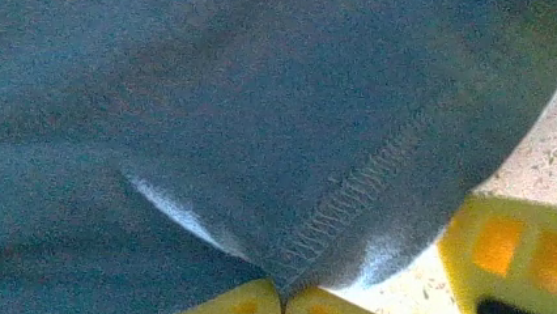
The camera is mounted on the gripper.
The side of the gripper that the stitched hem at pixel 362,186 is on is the right.
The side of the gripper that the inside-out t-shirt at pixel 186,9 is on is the left.
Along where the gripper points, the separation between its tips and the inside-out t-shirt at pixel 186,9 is 0.077 m.
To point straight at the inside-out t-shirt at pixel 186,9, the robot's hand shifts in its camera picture up.
